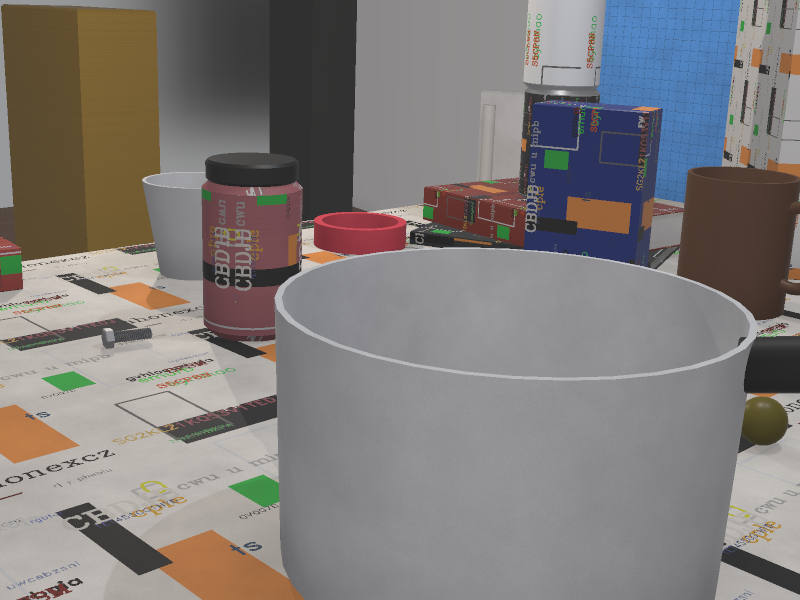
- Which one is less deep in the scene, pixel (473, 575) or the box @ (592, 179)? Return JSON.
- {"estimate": "pixel (473, 575)"}
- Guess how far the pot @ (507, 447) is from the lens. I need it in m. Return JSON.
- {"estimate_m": 0.37}
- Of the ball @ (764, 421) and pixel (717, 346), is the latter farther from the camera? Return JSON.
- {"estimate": false}
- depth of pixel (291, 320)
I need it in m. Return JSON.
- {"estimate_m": 0.42}
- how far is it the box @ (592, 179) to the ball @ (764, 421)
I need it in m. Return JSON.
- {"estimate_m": 0.26}
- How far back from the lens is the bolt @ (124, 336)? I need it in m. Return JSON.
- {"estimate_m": 0.74}
